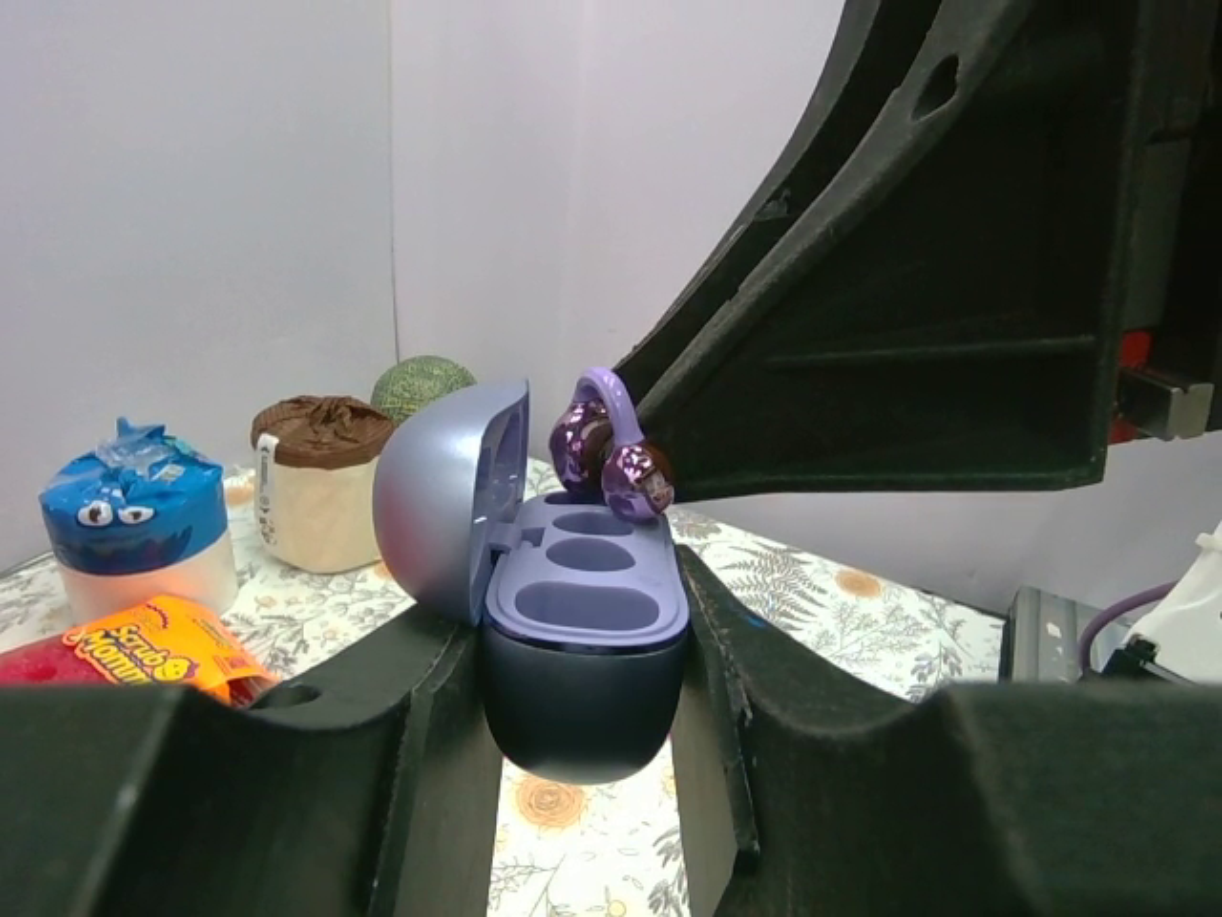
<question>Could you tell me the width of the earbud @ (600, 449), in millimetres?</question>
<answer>17 mm or so.</answer>
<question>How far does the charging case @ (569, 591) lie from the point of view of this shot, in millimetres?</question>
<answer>The camera is 101 mm from the charging case @ (569, 591).</answer>
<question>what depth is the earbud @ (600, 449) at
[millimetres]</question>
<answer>I'd say 133 mm.</answer>
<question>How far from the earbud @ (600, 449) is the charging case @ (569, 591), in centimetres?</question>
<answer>approx 4 cm</answer>
